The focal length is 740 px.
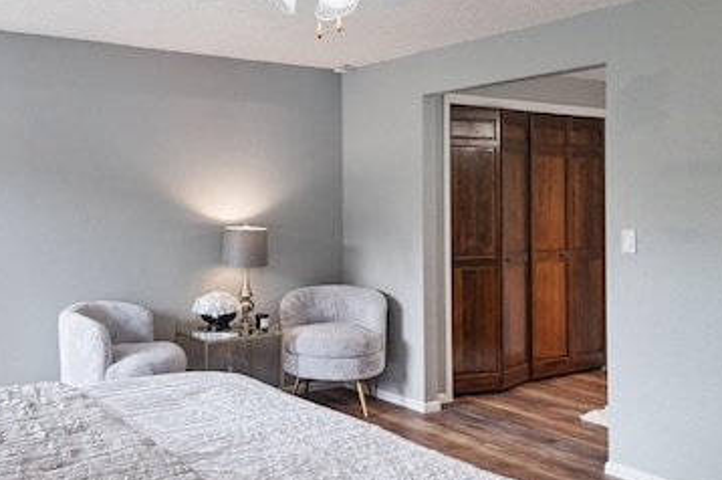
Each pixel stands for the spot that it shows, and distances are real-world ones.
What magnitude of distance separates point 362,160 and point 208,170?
1212 mm

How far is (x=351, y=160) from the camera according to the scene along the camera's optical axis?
18.8 ft

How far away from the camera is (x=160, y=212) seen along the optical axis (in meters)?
4.85

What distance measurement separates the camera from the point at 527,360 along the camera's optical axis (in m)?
5.99

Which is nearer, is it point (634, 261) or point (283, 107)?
point (634, 261)

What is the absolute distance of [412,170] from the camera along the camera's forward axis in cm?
521

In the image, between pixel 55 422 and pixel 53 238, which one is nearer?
pixel 55 422

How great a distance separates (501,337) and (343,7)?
3828mm

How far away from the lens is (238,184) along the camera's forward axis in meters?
5.22

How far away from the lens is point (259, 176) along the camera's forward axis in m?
5.32

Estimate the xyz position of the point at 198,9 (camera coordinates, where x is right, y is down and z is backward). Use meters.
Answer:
(-0.85, -1.22, -3.78)

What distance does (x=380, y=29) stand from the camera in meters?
4.32

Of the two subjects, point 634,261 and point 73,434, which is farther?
point 634,261

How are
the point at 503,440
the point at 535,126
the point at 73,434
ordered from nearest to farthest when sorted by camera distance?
the point at 73,434 → the point at 503,440 → the point at 535,126

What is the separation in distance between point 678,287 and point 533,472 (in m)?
1.19

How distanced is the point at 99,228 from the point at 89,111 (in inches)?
29.3

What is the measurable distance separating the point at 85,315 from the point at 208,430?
218cm

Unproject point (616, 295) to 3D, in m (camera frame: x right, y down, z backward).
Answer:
(1.31, 0.28, -4.08)

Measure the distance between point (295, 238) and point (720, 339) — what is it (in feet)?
9.48

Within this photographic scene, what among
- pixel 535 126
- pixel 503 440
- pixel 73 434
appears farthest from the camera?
pixel 535 126

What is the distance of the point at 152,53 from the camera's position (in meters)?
4.74

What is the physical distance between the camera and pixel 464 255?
549 cm

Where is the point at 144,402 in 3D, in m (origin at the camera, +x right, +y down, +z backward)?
(-0.81, 0.60, -2.76)
